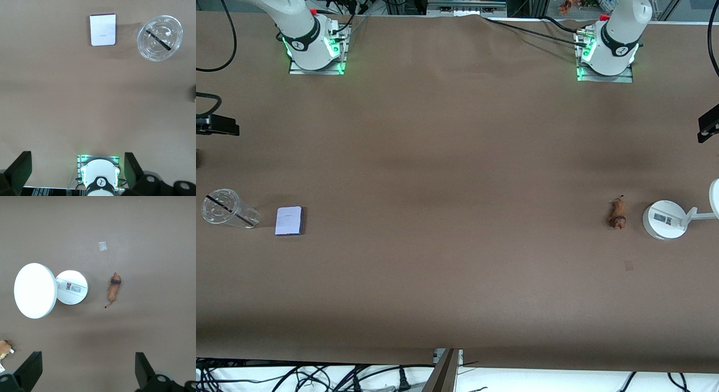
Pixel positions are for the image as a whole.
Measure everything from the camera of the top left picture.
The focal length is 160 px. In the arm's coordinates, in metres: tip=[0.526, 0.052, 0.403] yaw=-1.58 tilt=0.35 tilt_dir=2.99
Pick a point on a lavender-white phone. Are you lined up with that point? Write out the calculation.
Lavender-white phone: at (103, 30)
Where the gripper would land: (91, 62)
Error right in the image ≈ 0.036 m
Error up in the image ≈ 0.101 m
Image right, in the arm's axes = (cos(yaw), sin(yaw)) = (cos(-1.58), sin(-1.58)) = (-0.009, -1.000)
Image up, in the arm's axes = (-sin(yaw), cos(yaw)) = (1.000, -0.009)
Move = error right * image right + error up * image up = 0.036 * (-0.009, -1.000) + 0.101 * (1.000, -0.009) = (0.101, -0.037) m
New position = tip + move = (0.526, 0.052) + (0.101, -0.037) = (0.627, 0.015) m
Distance to move = sqrt(0.101^2 + (-0.037)^2) = 0.108 m
Lined up (within 0.02 m)? 0.108 >= 0.02, so no
